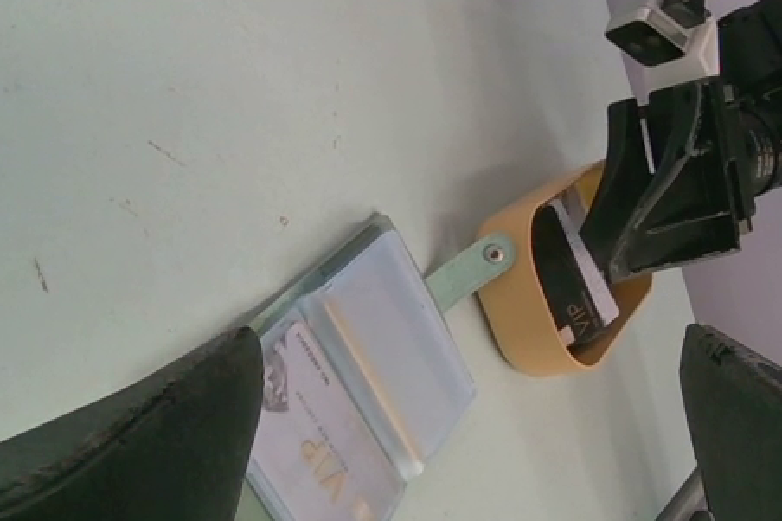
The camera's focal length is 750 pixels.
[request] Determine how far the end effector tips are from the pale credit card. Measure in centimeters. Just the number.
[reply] 15.7
